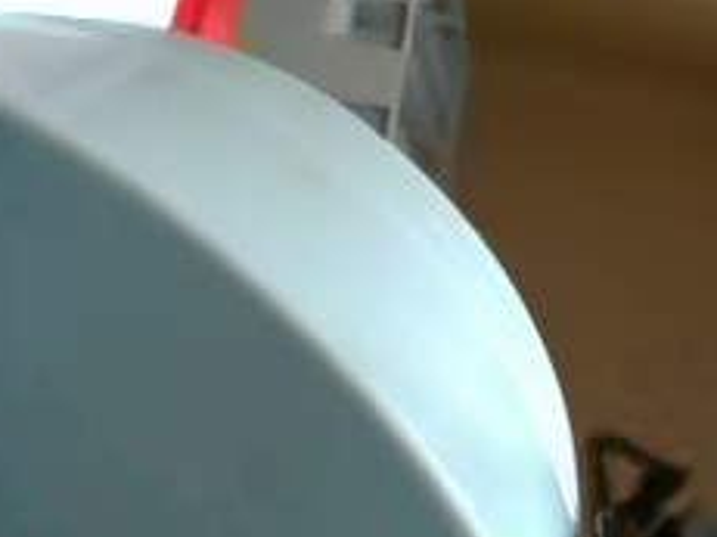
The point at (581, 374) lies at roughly 1.147 meters from the camera.
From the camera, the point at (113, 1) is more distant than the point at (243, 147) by 0.308 meters.
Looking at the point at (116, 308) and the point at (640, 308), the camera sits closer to the point at (116, 308).
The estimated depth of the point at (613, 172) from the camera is 1.159 meters.
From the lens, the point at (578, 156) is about 1.165 meters away.
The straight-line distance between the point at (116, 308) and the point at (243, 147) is 0.060 meters.
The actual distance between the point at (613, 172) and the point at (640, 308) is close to 0.165 meters.
